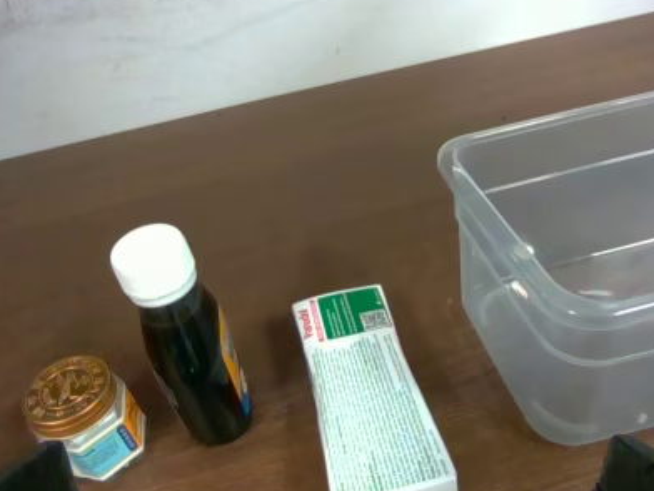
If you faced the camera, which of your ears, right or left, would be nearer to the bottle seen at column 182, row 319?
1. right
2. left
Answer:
1.
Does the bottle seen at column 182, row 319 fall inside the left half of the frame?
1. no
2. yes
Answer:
2.
